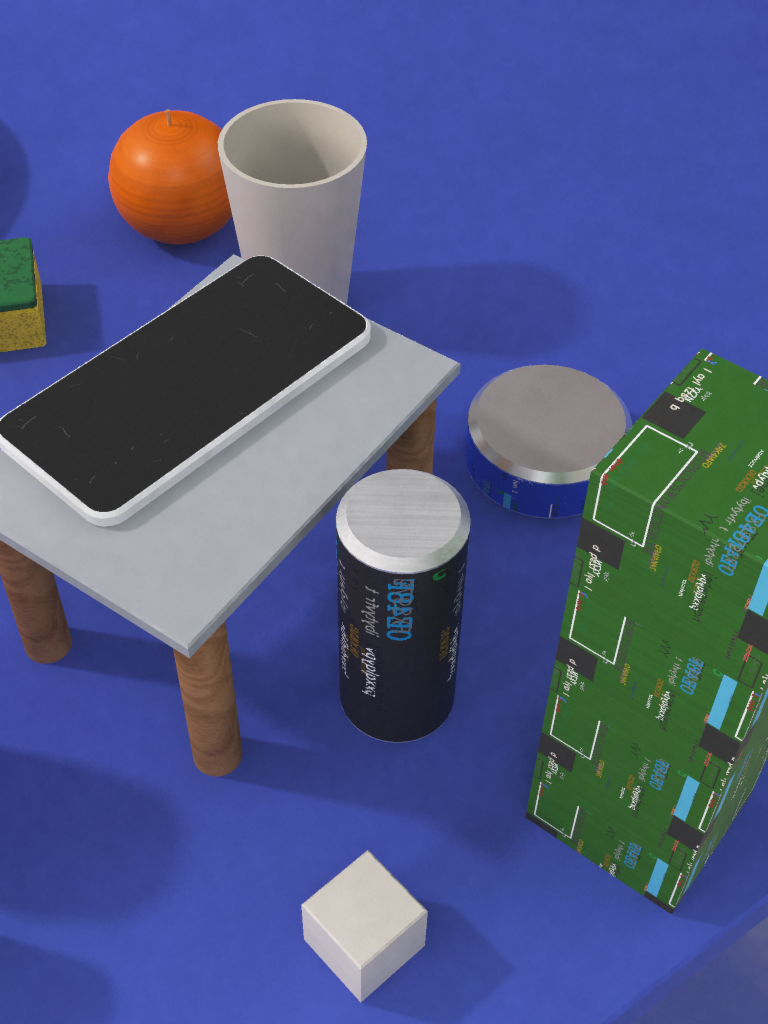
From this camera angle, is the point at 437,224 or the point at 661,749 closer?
the point at 661,749

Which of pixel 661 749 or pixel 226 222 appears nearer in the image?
pixel 661 749

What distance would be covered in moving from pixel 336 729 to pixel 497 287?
1.047ft

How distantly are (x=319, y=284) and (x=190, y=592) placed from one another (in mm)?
283

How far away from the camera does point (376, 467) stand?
0.739 metres

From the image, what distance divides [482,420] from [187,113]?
276 mm

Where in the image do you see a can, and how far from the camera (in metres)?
(541, 438), 0.706 metres

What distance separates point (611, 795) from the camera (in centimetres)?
54.9

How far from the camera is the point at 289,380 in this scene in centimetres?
60.1

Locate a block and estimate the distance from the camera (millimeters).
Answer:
(364, 925), 538 millimeters

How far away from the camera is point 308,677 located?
65.3 cm

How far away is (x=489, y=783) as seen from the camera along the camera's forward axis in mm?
618

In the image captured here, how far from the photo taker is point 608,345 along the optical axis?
80.1cm

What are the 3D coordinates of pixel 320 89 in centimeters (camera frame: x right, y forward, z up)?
(-4.4, 96.4, 29.3)

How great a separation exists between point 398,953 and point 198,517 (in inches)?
7.51

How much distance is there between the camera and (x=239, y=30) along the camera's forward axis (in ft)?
3.317

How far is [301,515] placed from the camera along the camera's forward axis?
0.563 metres

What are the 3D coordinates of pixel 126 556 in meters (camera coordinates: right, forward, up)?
(-0.102, 0.548, -0.018)

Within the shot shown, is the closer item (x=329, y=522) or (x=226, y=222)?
(x=329, y=522)
